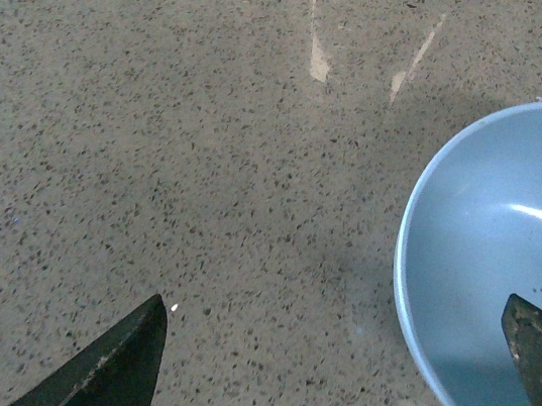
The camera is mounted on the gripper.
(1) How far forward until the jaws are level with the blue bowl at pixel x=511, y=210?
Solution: 92 mm
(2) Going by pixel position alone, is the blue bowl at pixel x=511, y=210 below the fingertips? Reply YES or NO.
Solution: NO
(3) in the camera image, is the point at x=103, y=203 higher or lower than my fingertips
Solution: higher
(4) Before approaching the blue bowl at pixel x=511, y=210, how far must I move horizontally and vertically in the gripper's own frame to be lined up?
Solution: 96 mm to the right / 21 mm down
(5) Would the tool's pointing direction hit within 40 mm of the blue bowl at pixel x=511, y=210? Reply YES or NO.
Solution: NO
